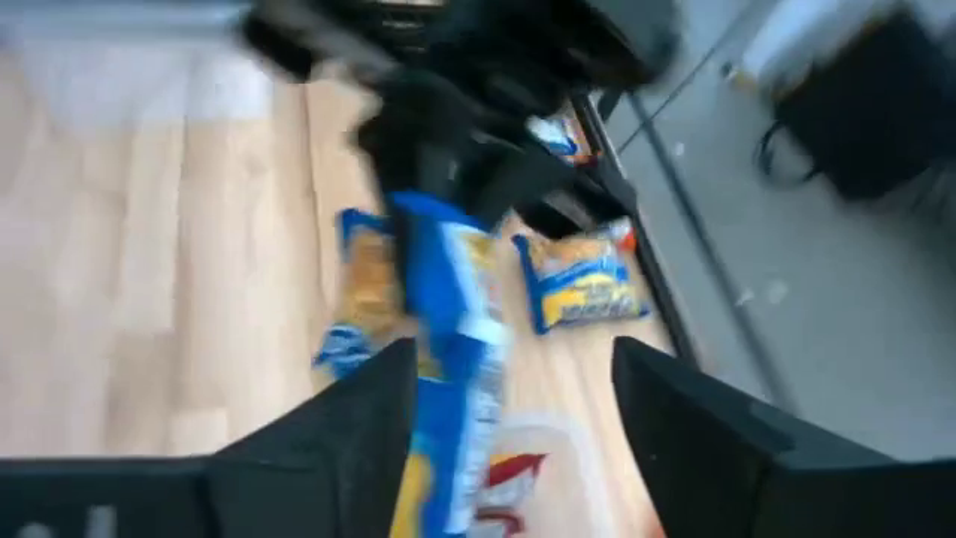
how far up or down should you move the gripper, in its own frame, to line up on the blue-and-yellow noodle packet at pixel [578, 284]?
It's 0.145m down in the gripper's frame.
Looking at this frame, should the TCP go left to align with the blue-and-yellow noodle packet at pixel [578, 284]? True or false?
false
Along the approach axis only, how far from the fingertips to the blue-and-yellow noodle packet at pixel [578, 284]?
About 0.398m along the axis.
